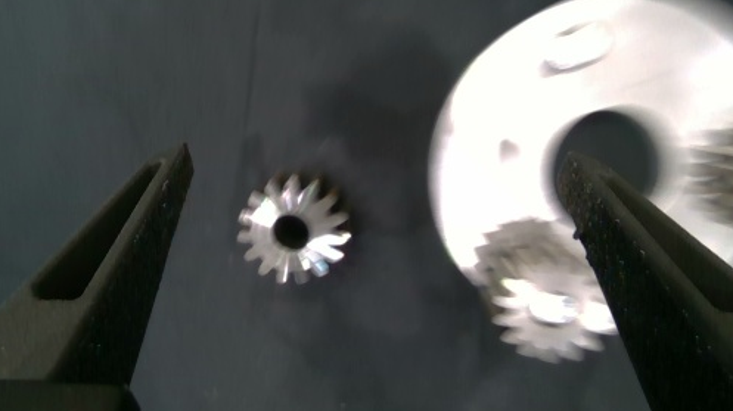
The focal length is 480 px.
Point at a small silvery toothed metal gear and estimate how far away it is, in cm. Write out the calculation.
Position in the image: (295, 234)
Endpoints: (237, 237), (345, 222)
Size in pixels = sqrt((345 - 237)**2 + (237 - 222)**2) = 109 px
Real size ~ 4.2 cm
Distance from the camera = focal length * real size / size in pixels = 480 * 4.2 / 109 = 18.5 cm
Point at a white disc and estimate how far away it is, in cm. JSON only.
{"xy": [646, 52], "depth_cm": 18.4}
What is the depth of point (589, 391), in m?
0.218
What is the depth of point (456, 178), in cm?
19.8
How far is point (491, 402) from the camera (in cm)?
22.2
